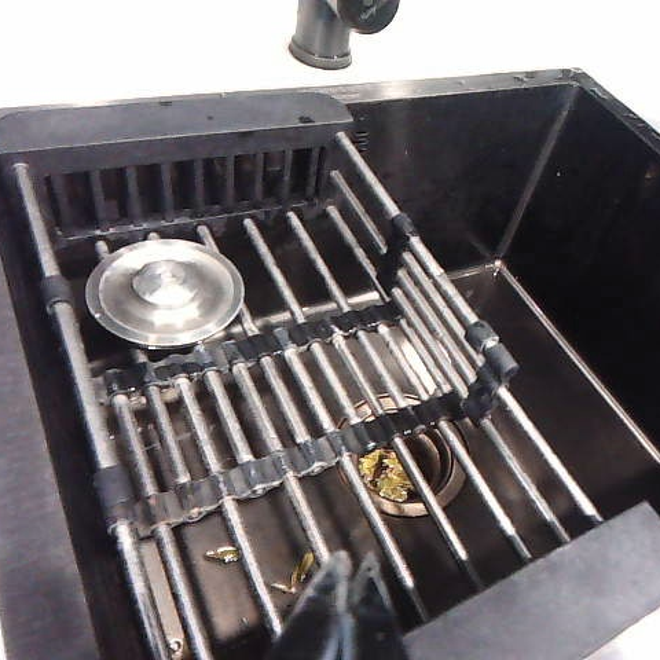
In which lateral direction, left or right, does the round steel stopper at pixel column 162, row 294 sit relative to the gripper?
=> Left
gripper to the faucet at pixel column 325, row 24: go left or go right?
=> Left
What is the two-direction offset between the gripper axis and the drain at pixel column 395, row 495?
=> 0.9 cm left / 27.3 cm down
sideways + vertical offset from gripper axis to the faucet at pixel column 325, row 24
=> 5.9 cm left / 5.5 cm up
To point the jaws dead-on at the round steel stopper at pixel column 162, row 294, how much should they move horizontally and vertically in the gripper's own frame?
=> 13.9 cm left / 7.7 cm down
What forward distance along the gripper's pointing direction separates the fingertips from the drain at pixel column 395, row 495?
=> Approximately 30.4 cm
